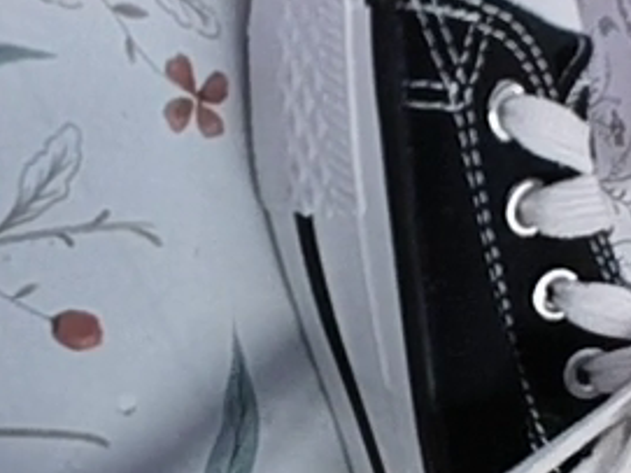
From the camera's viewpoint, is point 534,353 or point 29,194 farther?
point 534,353

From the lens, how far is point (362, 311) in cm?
12.3

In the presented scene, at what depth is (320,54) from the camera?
11.7 cm

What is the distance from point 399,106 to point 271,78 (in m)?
0.02

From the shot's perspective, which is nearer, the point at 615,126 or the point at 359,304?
the point at 359,304

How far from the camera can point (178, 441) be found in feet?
0.38

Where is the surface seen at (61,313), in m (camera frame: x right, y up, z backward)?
(-0.034, -0.010, -0.102)

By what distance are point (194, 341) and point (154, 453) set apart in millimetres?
18

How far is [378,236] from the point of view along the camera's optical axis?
118 mm

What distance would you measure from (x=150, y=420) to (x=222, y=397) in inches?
0.57

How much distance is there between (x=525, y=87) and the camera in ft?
0.41

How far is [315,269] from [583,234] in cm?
4.6

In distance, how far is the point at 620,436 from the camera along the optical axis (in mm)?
120

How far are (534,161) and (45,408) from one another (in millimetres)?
84

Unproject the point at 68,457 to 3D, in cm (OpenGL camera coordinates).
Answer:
(-3.3, -3.0, -10.1)

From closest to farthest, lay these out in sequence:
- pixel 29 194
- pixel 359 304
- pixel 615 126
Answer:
1. pixel 29 194
2. pixel 359 304
3. pixel 615 126

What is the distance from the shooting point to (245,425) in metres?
0.13

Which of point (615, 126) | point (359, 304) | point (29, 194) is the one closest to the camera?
point (29, 194)

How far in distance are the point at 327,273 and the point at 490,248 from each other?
1.04 inches

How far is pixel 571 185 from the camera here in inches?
5.04

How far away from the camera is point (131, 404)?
110 millimetres

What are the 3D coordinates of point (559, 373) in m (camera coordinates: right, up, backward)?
(0.044, -0.024, -0.136)
